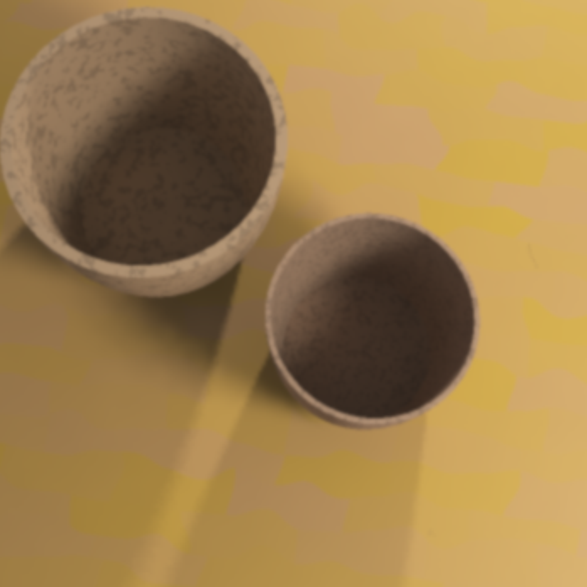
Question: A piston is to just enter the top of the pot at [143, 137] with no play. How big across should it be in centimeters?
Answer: roughly 10.5 cm

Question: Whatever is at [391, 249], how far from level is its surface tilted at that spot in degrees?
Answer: roughly 85 deg

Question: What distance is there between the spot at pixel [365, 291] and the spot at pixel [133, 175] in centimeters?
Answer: roughly 12.3 cm

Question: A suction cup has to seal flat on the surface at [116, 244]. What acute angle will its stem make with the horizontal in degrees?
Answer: roughly 90 deg

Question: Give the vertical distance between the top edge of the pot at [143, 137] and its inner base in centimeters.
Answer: roughly 9.2 cm

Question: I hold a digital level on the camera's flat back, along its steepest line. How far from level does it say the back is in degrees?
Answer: roughly 13 deg

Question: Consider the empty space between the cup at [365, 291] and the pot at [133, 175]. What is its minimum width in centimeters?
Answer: roughly 1.5 cm

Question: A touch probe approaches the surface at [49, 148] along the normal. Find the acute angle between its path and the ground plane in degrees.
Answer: roughly 9 deg

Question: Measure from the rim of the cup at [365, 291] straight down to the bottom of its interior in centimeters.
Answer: roughly 7.7 cm

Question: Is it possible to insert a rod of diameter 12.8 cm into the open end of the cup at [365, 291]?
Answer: no

